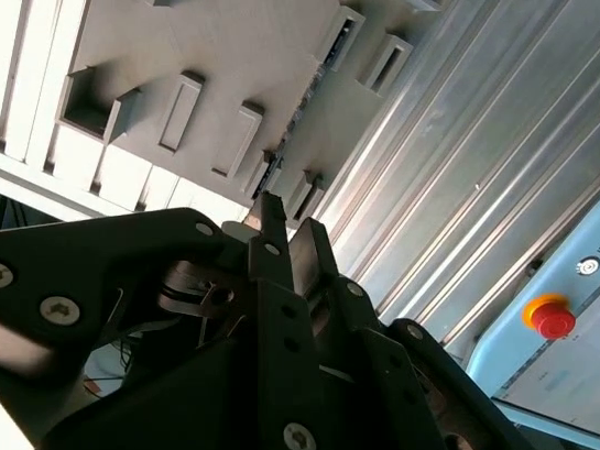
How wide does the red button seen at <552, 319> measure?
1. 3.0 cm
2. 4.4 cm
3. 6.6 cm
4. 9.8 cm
1.
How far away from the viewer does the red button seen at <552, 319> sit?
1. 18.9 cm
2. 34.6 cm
2.
